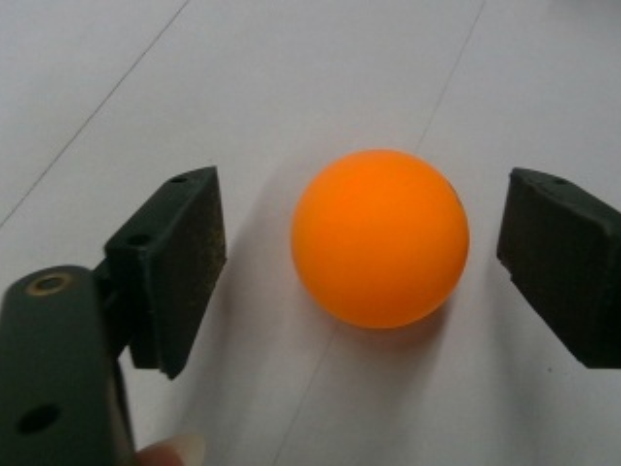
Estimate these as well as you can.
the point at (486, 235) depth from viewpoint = 4.8 inches
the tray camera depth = can't see any tray
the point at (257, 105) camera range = 5.2 inches
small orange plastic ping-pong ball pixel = (381, 237)
